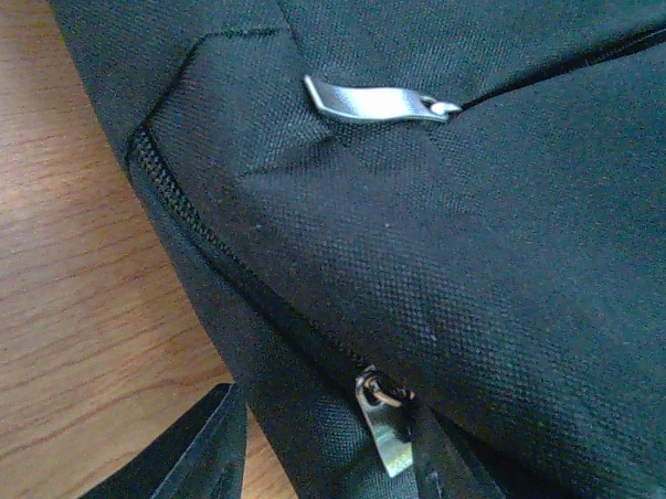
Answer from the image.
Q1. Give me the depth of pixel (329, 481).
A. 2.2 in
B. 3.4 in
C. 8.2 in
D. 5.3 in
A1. B. 3.4 in

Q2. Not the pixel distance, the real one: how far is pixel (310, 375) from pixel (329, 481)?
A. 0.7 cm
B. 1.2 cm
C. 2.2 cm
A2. C. 2.2 cm

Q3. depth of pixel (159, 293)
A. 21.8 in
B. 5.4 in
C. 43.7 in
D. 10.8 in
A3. B. 5.4 in

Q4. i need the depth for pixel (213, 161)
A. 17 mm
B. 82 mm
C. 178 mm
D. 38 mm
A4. B. 82 mm

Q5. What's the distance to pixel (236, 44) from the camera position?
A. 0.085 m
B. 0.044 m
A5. A. 0.085 m

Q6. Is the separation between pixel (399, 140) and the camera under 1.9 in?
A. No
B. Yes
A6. A. No

